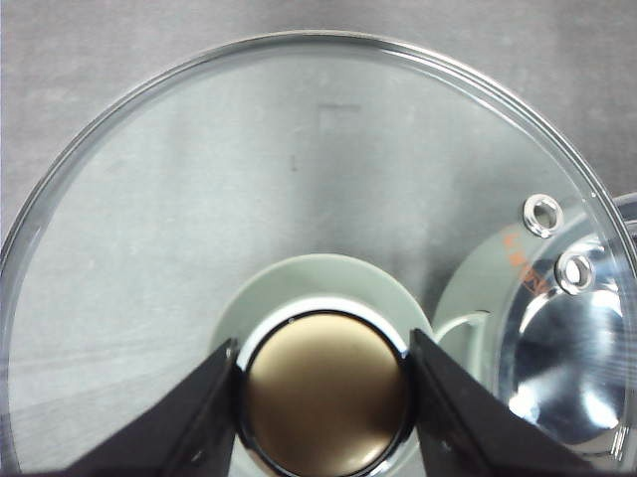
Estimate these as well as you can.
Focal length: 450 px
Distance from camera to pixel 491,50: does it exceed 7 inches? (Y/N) Y.
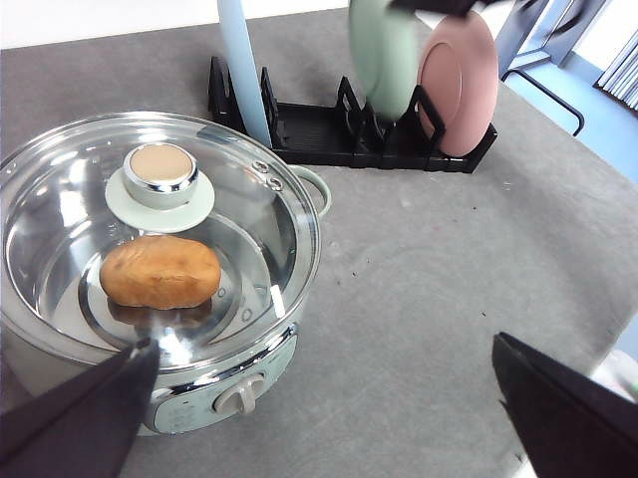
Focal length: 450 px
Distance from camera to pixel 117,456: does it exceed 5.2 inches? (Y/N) N.
